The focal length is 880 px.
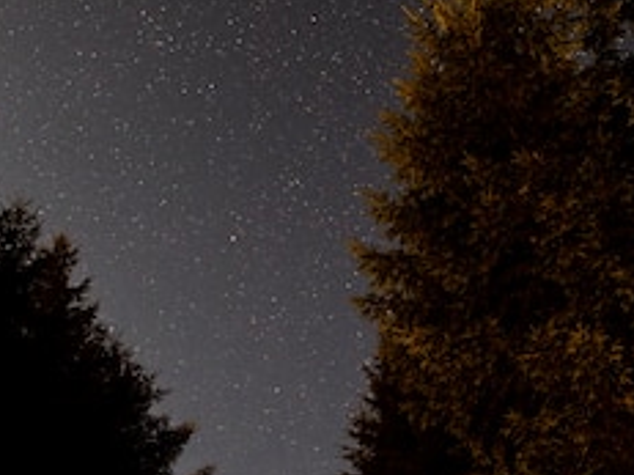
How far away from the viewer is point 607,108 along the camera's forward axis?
370 inches

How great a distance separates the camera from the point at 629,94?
8242 mm

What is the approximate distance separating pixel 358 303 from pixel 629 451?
3690mm

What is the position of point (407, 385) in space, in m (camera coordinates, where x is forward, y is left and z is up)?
(10.25, -1.02, -1.72)

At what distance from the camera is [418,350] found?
32.9 ft

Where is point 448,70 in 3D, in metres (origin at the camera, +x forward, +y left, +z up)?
(11.33, -1.61, 2.07)

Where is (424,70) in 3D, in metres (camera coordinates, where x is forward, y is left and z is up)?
(11.65, -1.34, 2.13)

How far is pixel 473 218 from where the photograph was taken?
33.0ft

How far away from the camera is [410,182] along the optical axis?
36.6 feet

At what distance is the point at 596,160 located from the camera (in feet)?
30.4

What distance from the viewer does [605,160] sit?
924cm

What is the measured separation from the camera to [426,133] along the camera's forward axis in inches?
437

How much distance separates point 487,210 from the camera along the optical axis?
9699 millimetres
